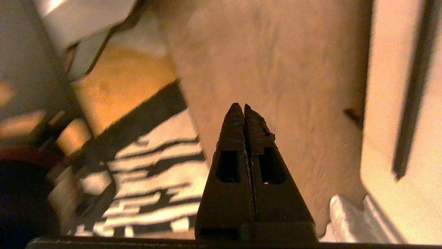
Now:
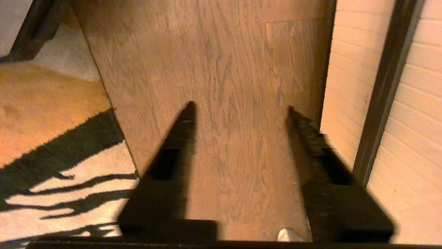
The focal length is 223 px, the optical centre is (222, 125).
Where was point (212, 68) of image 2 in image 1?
[261, 35]
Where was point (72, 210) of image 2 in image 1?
[147, 173]
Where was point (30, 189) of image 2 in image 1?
[115, 155]
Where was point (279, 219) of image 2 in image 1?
[331, 185]
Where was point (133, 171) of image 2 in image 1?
[195, 136]
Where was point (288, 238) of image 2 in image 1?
[340, 206]
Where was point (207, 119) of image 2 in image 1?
[258, 84]
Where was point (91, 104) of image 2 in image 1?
[161, 78]
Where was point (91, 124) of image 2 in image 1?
[161, 95]
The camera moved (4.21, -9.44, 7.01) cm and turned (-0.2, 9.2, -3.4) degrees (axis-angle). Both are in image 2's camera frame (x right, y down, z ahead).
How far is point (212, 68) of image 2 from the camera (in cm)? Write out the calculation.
Match in image 1: (261, 35)
Lens distortion: small
Corrected for the turn = (261, 35) rotated by (0.2, -9.2, 3.4) degrees = (230, 37)
Shift in y = 37 − 68 = -31 px
Pixels from centre = 37 − 125 = -88 px
Depth = (focal length × move down − pixels from centre × move ahead) ÷ shift = (223 × (-9.44) − (-88) × 7.01) ÷ (-31) = (-2105.12 − (-616.88)) ÷ (-31) = -1488.24 ÷ (-31) = 48.0 cm
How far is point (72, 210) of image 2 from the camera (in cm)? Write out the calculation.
Match in image 1: (147, 173)
Lens distortion: small
Corrected for the turn = (147, 173) rotated by (0.2, -9.2, 3.4) degrees = (102, 170)
Shift in y = 170 − 210 = -40 px
Pixels from centre = 170 − 125 = 45 px
Depth = (focal length × move down − pixels from centre × move ahead) ÷ shift = (223 × (-9.44) − 45 × 7.01) ÷ (-40) = (-2105.12 − 315.45) ÷ (-40) = -2420.57 ÷ (-40) = 60.5 cm
